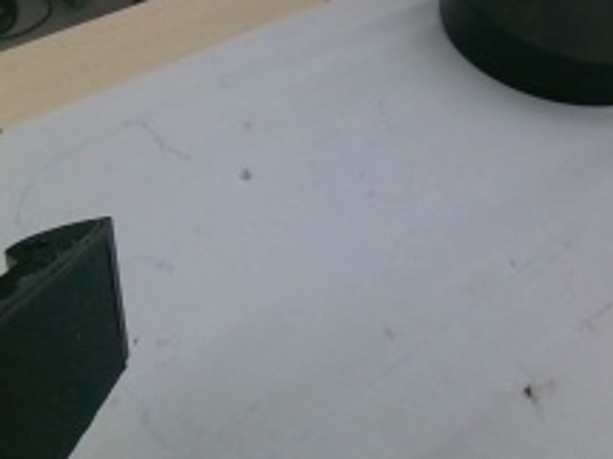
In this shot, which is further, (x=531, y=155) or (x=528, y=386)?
(x=531, y=155)

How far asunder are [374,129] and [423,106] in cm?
3.2

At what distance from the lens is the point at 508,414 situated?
22.2 cm

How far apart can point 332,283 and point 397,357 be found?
0.135 ft

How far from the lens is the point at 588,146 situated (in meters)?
0.304

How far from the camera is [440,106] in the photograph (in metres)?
0.322

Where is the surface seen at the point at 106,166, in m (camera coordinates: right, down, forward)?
(-0.092, -0.029, 0.295)

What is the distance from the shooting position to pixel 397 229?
27.3 centimetres

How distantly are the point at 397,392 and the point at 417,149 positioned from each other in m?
0.126

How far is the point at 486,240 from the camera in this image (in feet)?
0.884

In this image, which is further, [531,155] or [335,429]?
[531,155]

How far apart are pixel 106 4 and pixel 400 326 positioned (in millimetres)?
1412

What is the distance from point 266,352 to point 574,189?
16.5 cm

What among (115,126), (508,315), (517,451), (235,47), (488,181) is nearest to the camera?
(517,451)

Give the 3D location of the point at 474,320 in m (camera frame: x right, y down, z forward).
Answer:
(0.068, 0.037, 0.246)

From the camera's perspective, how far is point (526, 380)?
9.06 inches

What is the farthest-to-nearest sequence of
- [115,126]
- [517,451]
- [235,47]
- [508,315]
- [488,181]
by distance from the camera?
[235,47]
[115,126]
[488,181]
[508,315]
[517,451]

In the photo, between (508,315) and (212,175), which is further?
(212,175)

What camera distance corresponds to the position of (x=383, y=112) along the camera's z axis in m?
0.318

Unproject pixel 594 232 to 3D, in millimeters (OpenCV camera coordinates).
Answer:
(132, 1, 272)

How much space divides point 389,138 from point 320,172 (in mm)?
42

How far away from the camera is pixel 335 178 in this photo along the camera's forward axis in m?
0.291

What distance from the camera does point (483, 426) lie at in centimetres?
22.0
